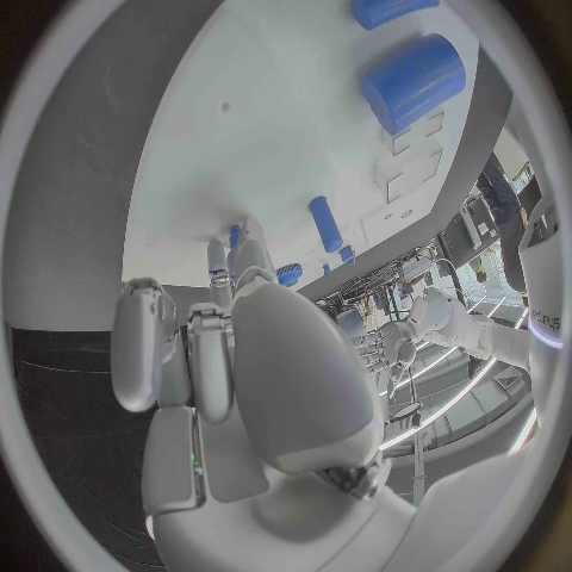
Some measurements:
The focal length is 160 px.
how far between point x=168, y=223 and point x=262, y=114
(Unit: centimeters) Round it. Just the number.
Answer: 10
Report the depth value at point x=262, y=114. (Unit: centimeters) Round it. Just the number.
Answer: 7
So how far away from us is point x=281, y=114 in this picture, in centimeters? Round it. Just the number.
Answer: 7
Is point x=300, y=262 or is point x=168, y=223 the farther one from the camera?
Answer: point x=300, y=262
what depth is point x=390, y=179 at
(Unit: centimeters) Round it. Just the number.
Answer: 12
How far back from the lens is point x=348, y=204, in centimeters? Round it. Just the number.
Answer: 17
